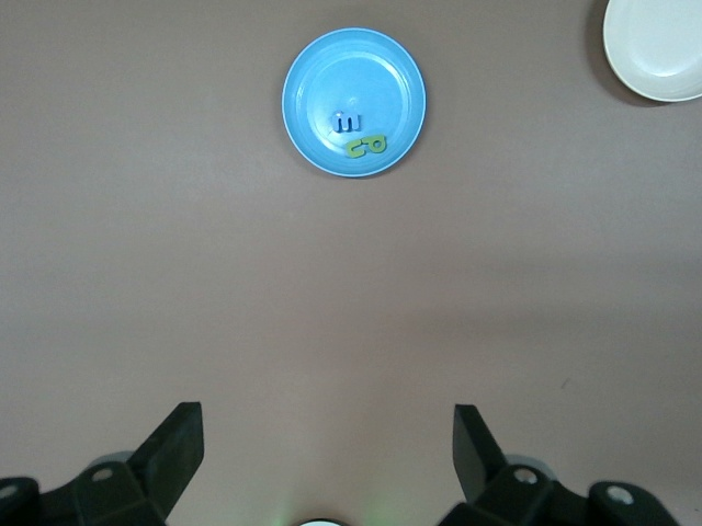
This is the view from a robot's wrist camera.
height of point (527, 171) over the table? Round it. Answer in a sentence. Point (527, 171) is 0cm above the table.
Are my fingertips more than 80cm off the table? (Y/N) N
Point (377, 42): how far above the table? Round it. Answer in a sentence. Point (377, 42) is 2cm above the table.
